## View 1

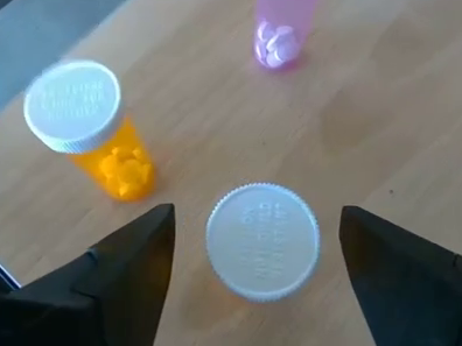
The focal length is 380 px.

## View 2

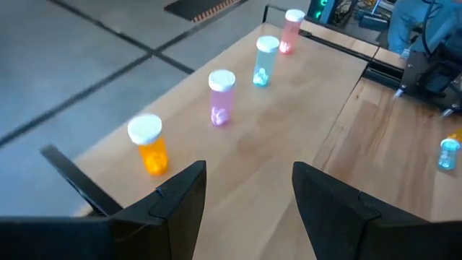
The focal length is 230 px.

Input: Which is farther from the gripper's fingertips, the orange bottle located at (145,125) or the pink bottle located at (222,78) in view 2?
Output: the pink bottle
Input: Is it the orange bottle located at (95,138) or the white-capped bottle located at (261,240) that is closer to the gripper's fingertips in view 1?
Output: the white-capped bottle
